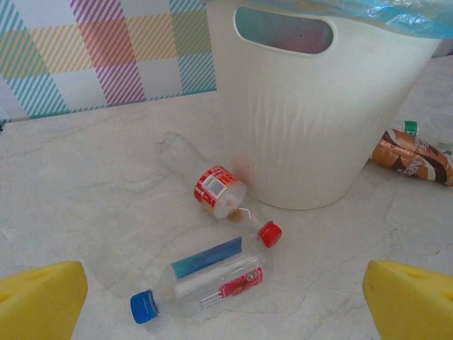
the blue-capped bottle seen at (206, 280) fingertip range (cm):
23.5
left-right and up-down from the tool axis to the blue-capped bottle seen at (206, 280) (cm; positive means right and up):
(-1.8, -17.4)
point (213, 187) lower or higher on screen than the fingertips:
higher
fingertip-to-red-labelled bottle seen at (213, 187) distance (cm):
28.2
